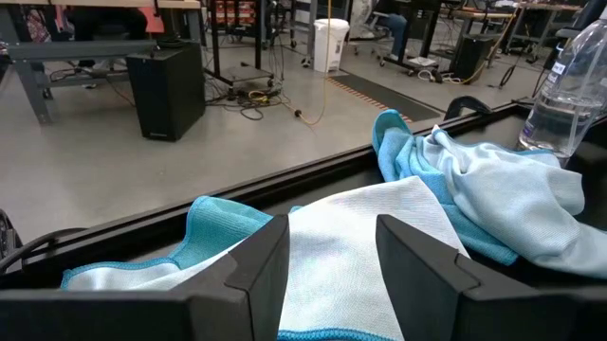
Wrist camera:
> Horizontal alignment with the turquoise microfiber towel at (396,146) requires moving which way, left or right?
right
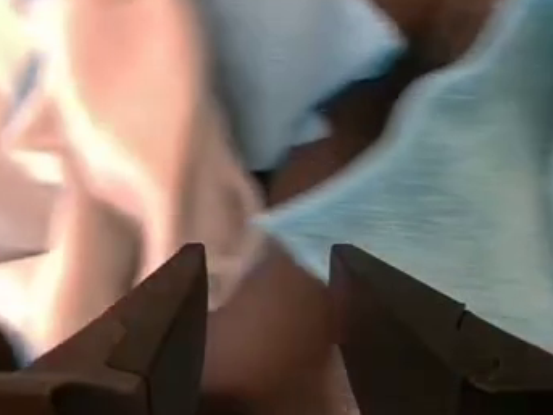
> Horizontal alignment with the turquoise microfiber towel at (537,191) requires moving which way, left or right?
right
